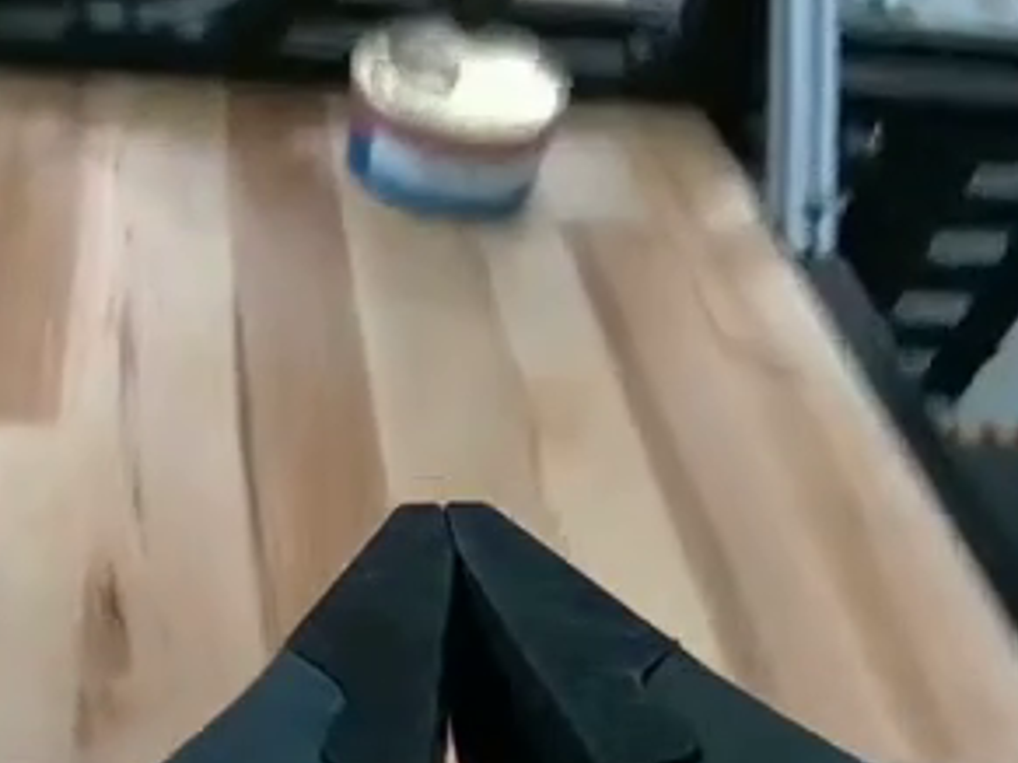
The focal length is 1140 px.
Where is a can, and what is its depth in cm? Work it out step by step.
Pixel: (456, 89)
Edges: (351, 104), (548, 135)
Size in the image = √((548 − 351)² + (135 − 104)²) = 199 px
True size ≈ 7.8 cm
Depth = focal length × true size / size in the image = 1140 × 7.8 / 199 = 44.7 cm
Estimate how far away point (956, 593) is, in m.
0.349
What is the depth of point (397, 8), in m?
0.537
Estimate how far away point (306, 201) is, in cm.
45.2
